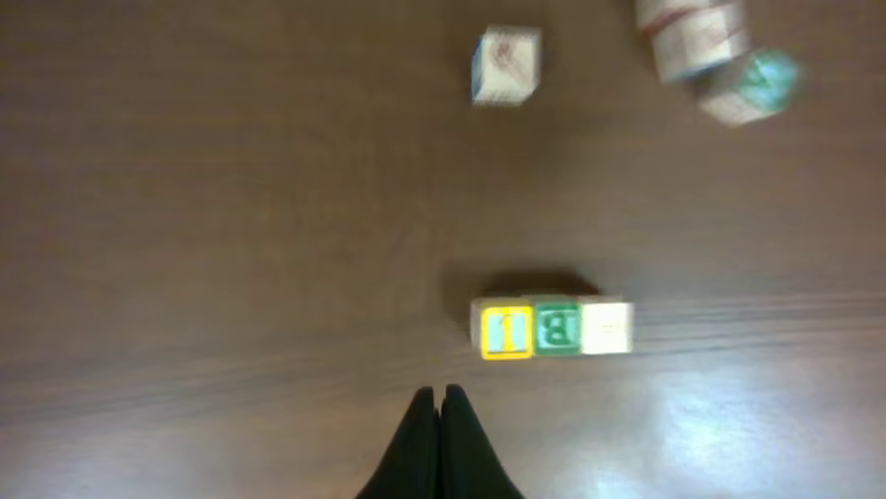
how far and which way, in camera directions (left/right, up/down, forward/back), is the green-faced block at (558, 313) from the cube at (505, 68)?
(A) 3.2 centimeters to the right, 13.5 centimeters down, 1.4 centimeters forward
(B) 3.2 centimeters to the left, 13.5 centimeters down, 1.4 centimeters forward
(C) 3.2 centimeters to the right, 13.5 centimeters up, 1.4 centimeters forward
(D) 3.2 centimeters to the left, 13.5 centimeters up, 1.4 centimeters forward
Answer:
A
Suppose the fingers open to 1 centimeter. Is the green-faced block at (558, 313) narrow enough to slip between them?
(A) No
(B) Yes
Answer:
A
